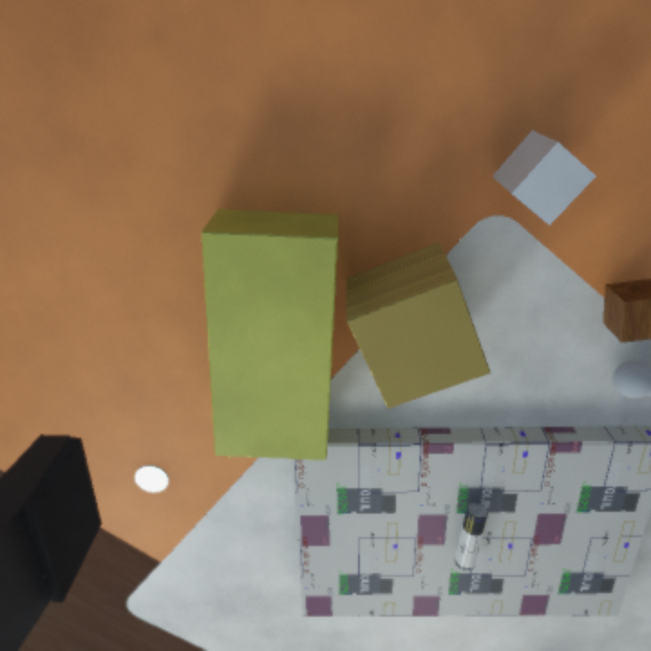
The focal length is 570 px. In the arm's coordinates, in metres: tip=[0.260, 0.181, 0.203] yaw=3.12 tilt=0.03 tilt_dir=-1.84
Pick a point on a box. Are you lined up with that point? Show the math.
Box: at (270, 331)
Spot straight below the gripper: (357, 192)
Offset right in the picture ≈ -0.044 m
Offset up in the picture ≈ -0.064 m
Picture right, in the arm's axes = (cos(yaw), sin(yaw)) = (cos(3.12), sin(3.12)) = (-1.000, 0.022)
Picture up, in the arm's axes = (-sin(yaw), cos(yaw)) = (-0.022, -1.000)
Move = offset right × picture right + offset up × picture up = -0.044 × (-1.000, 0.022) + (-0.064) × (-0.022, -1.000) = (0.045, 0.063) m
Goal = tip + move = (0.260, 0.181) + (0.045, 0.063) = (0.305, 0.244) m
Distance to move = √(0.045² + 0.063²) = 0.077 m
Lined up (within 0.02 m)? 0.077 ≥ 0.02, so no
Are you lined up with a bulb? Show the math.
Bulb: at (646, 380)
Spot straight below the gripper: (357, 192)
Offset right in the picture ≈ 0.176 m
Offset up in the picture ≈ -0.100 m
Picture right, in the arm's axes = (cos(yaw), sin(yaw)) = (cos(3.12), sin(3.12)) = (-1.000, 0.022)
Picture up, in the arm's axes = (-sin(yaw), cos(yaw)) = (-0.022, -1.000)
Move = offset right × picture right + offset up × picture up = 0.176 × (-1.000, 0.022) + (-0.100) × (-0.022, -1.000) = (-0.174, 0.104) m
Goal = tip + move = (0.260, 0.181) + (-0.174, 0.104) = (0.086, 0.285) m
Distance to move = √((-0.174)² + 0.104²) = 0.203 m
Lined up (within 0.02 m)? 0.203 ≥ 0.02, so no
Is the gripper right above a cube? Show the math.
Cube: at (415, 326)
Spot straight below the gripper: (357, 192)
Offset right in the picture ≈ 0.030 m
Offset up in the picture ≈ -0.051 m
Picture right, in the arm's axes = (cos(yaw), sin(yaw)) = (cos(3.12), sin(3.12)) = (-1.000, 0.022)
Picture up, in the arm's axes = (-sin(yaw), cos(yaw)) = (-0.022, -1.000)
Move = offset right × picture right + offset up × picture up = 0.030 × (-1.000, 0.022) + (-0.051) × (-0.022, -1.000) = (-0.029, 0.052) m
Goal = tip + move = (0.260, 0.181) + (-0.029, 0.052) = (0.231, 0.233) m
Distance to move = √((-0.029)² + 0.052²) = 0.060 m
Lined up (within 0.02 m)? 0.060 ≥ 0.02, so no
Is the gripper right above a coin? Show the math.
Coin: at (152, 478)
Spot straight below the gripper: (357, 192)
Offset right in the picture ≈ -0.135 m
Offset up in the picture ≈ -0.205 m
Picture right, in the arm's axes = (cos(yaw), sin(yaw)) = (cos(3.12), sin(3.12)) = (-1.000, 0.022)
Picture up, in the arm's axes = (-sin(yaw), cos(yaw)) = (-0.022, -1.000)
Move = offset right × picture right + offset up × picture up = -0.135 × (-1.000, 0.022) + (-0.205) × (-0.022, -1.000) = (0.140, 0.202) m
Goal = tip + move = (0.260, 0.181) + (0.140, 0.202) = (0.400, 0.383) m
Distance to move = √(0.140² + 0.202²) = 0.246 m
Lined up (within 0.02 m)? 0.246 ≥ 0.02, so no
